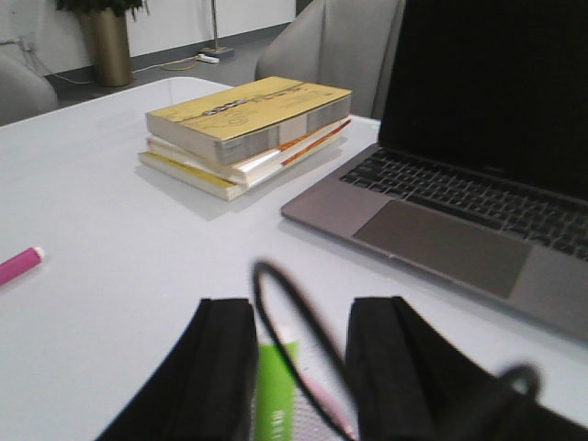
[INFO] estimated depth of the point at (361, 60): 95 cm
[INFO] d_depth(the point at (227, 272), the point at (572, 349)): 7 cm
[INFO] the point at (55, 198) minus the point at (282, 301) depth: 13 cm
